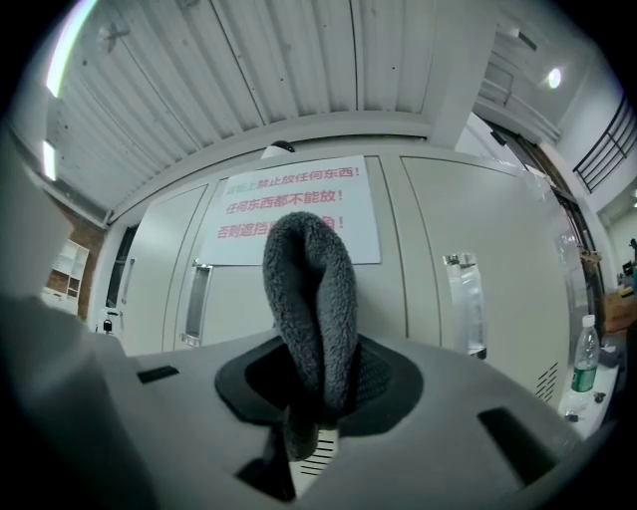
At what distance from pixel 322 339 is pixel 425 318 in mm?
99

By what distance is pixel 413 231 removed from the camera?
0.448ft

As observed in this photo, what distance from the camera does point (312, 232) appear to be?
0.070m

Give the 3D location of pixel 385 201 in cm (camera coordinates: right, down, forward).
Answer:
(7.4, -5.9, 15.3)

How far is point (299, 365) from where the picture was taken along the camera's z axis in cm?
6.7

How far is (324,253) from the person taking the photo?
7.0cm

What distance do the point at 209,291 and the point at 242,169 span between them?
0.652ft

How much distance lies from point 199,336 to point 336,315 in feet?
0.564

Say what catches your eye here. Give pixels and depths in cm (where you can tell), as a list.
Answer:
- cloth [309,283]: 7.5 cm
- clear handle [467,298]
- water bottle [585,358]

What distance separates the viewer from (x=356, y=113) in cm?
82.0

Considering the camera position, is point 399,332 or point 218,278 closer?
point 399,332

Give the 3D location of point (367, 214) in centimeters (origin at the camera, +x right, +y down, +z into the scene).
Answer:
(5.1, -4.2, 14.9)

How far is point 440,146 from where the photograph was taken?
758mm

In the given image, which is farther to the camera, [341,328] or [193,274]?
[193,274]

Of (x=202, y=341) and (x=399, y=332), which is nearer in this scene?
(x=399, y=332)

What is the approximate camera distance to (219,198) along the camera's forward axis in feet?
0.671

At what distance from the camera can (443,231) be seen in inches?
5.14

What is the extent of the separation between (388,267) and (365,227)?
0.045 m
